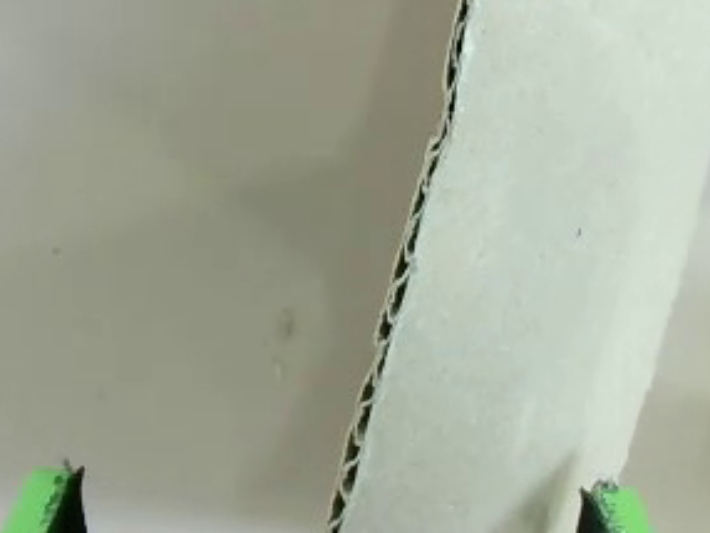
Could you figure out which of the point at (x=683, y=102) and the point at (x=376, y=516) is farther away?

the point at (x=683, y=102)

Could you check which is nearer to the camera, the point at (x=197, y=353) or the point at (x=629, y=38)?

the point at (x=629, y=38)

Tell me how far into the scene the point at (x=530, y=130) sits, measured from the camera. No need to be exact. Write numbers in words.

thirteen centimetres

